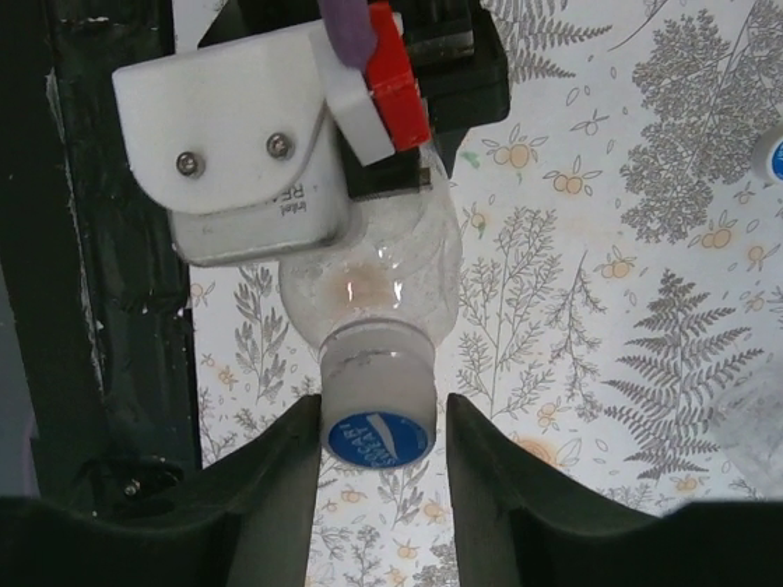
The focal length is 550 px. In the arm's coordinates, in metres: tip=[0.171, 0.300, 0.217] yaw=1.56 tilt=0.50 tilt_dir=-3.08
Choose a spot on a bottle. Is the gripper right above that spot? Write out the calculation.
Bottle: at (371, 302)
Spot straight below the gripper: (384, 406)
Error right in the picture: about -0.003 m
Error up in the picture: about 0.026 m
Picture right, in the arm's axes = (cos(yaw), sin(yaw)) = (cos(1.56), sin(1.56)) = (0.011, 1.000)
Picture up, in the arm's axes = (-sin(yaw), cos(yaw)) = (-1.000, 0.011)
Move = error right * picture right + error up * picture up = -0.003 * (0.011, 1.000) + 0.026 * (-1.000, 0.011) = (-0.026, -0.003) m
Goal = tip + move = (0.171, 0.300) + (-0.026, -0.003) = (0.145, 0.297) m
Distance to move = sqrt((-0.026)^2 + (-0.003)^2) = 0.026 m
Lined up (within 0.02 m)? 0.026 >= 0.02, so no
